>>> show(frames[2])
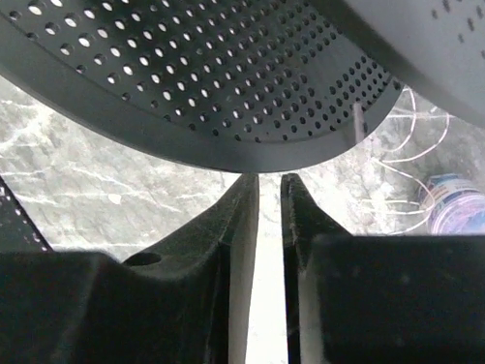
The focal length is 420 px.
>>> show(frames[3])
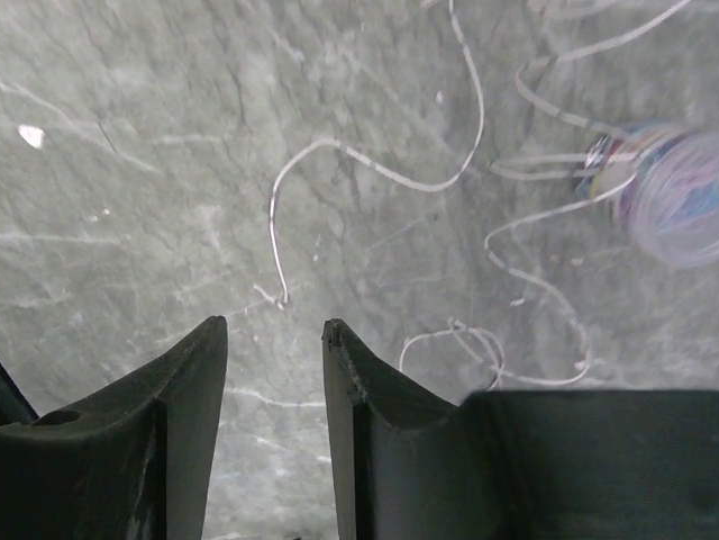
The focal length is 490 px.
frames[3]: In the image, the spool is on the right.
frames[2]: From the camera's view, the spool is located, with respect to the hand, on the right.
